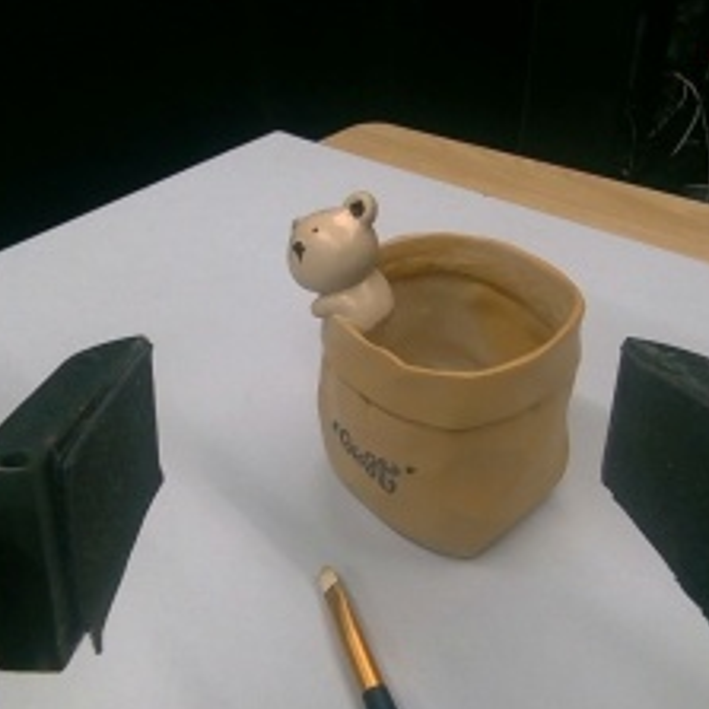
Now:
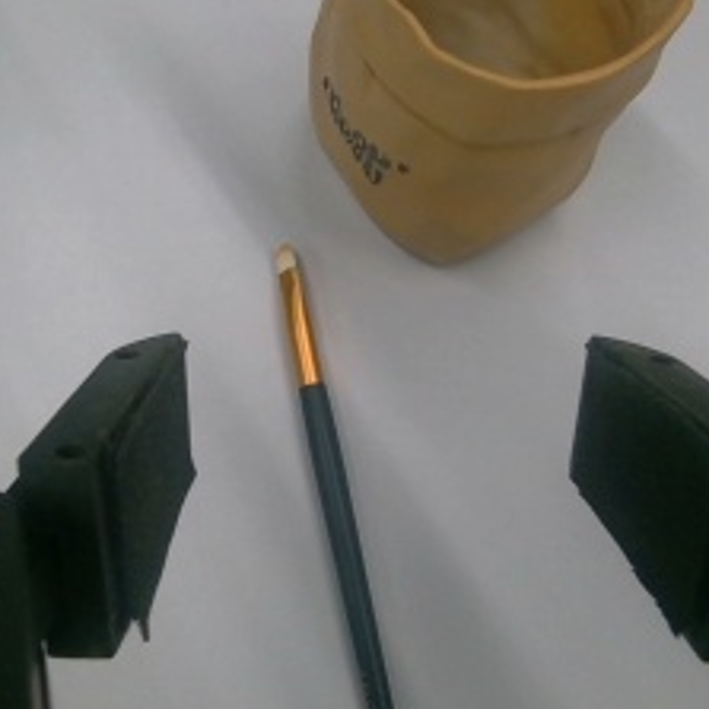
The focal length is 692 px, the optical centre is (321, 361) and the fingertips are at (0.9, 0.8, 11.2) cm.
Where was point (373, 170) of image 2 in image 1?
[387, 480]
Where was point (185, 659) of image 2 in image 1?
out of view
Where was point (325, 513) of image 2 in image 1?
out of view
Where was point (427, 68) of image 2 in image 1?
[405, 381]
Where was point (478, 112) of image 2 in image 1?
[453, 403]
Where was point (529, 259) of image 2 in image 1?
[548, 539]
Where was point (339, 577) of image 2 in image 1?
out of view
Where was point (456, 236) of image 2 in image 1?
[472, 524]
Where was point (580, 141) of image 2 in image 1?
[545, 415]
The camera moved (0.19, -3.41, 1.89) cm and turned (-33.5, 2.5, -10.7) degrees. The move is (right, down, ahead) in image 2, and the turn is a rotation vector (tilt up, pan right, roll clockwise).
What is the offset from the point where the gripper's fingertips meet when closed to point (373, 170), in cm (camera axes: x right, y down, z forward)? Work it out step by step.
Same point in image 1: (387, 480)
Lens distortion: small
Without the rotation = (387, 480) rotated by (33.5, -2.5, 10.7) degrees = (375, 68)
Parallax in y = 68 − 170 = -102 px
Pixels from centre = 68 − 361 = -293 px
Depth = (focal length × move down − pixels from centre × move ahead) / parallax = (692 × (-3.41) − (-293) × 1.89) / (-102) = (-2359.72 − (-553.77)) / (-102) = -1805.95 / (-102) = 17.7 cm
Right of the camera = (x − centre x) × depth / focal length = (373 − 321) × 17.7 / 692 = 1.3 cm
Down from the camera = (y − centre y) × depth / focal length = (170 − 361) × 17.7 / 692 = -4.9 cm
Offset = (right, down, depth) − fingertips = (1.3, -4.9, 17.7) − (0.9, 0.8, 11.2) = (0.4, -5.7, 6.5) cm
Between the fingers? no
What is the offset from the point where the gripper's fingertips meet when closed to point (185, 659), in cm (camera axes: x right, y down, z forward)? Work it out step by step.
Same point in image 1: out of view, so can't triangulate
Depth by eye ≈ 16.8 cm
Right of the camera = (x − centre x) × depth / focal length = (185 − 321) × 16.8 / 692 = -3.3 cm
Down from the camera = (y − centre y) × depth / focal length = (659 − 361) × 16.8 / 692 = 7.2 cm
Offset = (right, down, depth) − fingertips = (-3.3, 7.2, 16.8) − (0.9, 0.8, 11.2) = (-4.2, 6.4, 5.6) cm
Between the fingers? no
